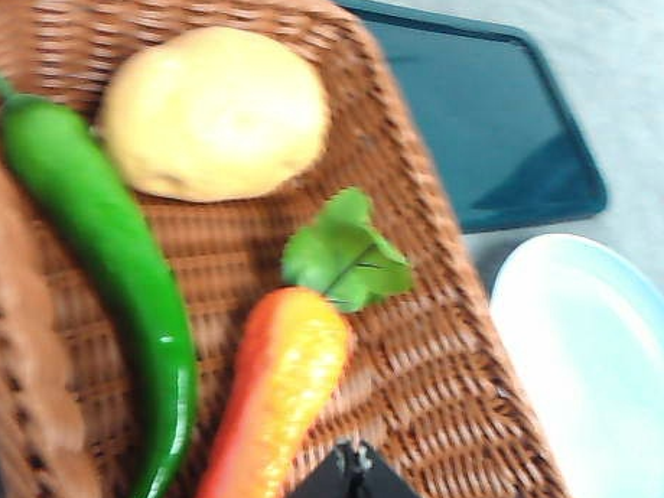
Q: If I draw an arrow from the gripper to the long green pepper at (113, 259), does it point left or right?
A: Left
Q: In image terms, which way, right or left, should the gripper shift to go from the orange-red carrot at (270, 402) over to the long green pepper at (113, 259)?
A: Left
Q: Relative to the yellowish potato at (215, 113), does the gripper go away from or toward it when sliding slightly left in the camera's view?
A: Toward
